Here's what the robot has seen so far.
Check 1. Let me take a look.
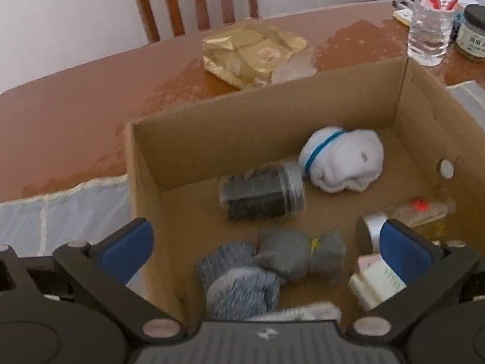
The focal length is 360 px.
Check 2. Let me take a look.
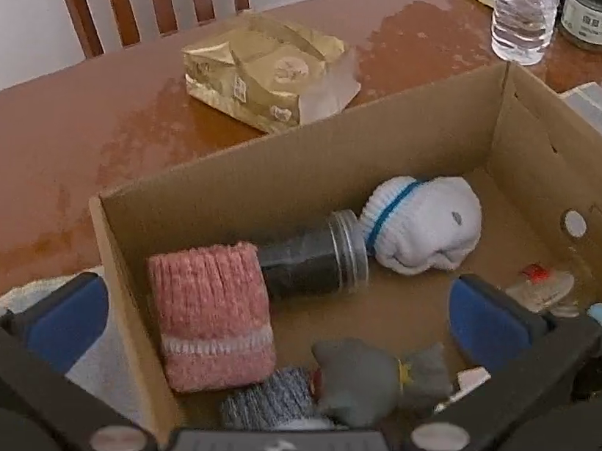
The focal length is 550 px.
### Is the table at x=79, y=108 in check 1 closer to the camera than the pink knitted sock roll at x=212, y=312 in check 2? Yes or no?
No.

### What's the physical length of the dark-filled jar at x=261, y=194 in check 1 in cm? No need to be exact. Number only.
8

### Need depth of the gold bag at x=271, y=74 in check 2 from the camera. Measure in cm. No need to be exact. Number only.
44

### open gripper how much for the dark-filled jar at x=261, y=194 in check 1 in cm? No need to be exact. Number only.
5

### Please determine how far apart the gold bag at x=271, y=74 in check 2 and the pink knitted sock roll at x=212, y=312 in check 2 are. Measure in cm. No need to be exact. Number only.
22

